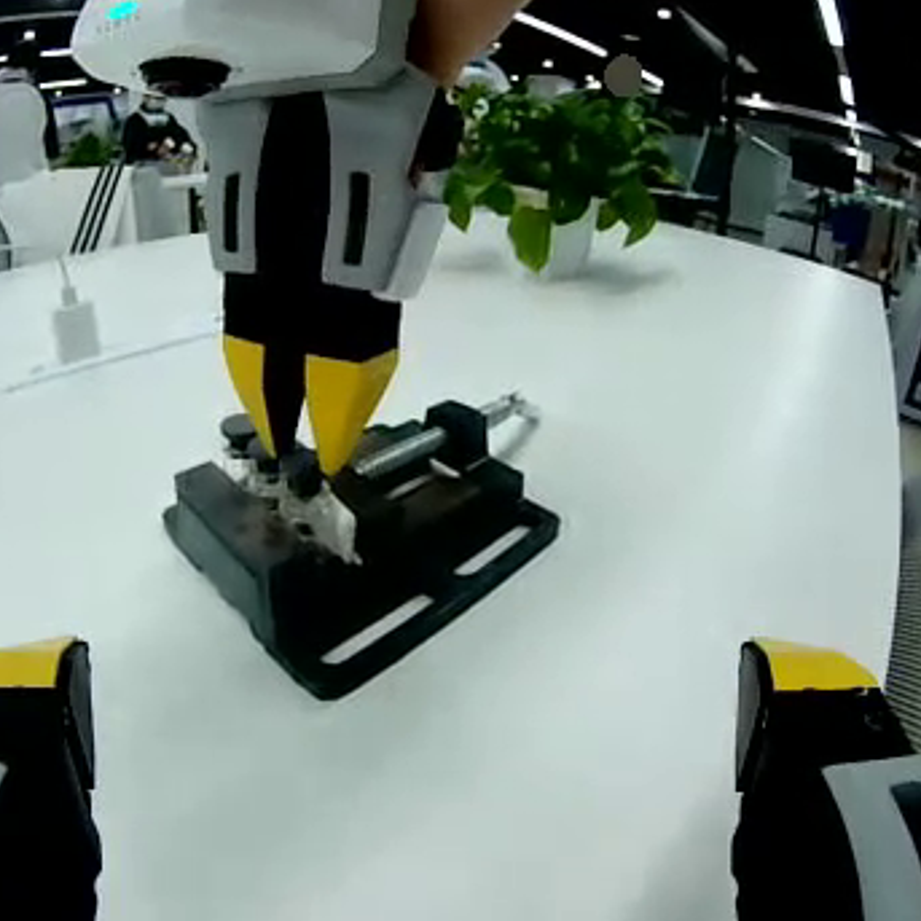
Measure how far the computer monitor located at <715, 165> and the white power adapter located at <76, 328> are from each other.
199.8 cm.
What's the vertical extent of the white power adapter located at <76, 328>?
5.5 cm.
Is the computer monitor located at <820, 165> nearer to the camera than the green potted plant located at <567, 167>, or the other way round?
The green potted plant.
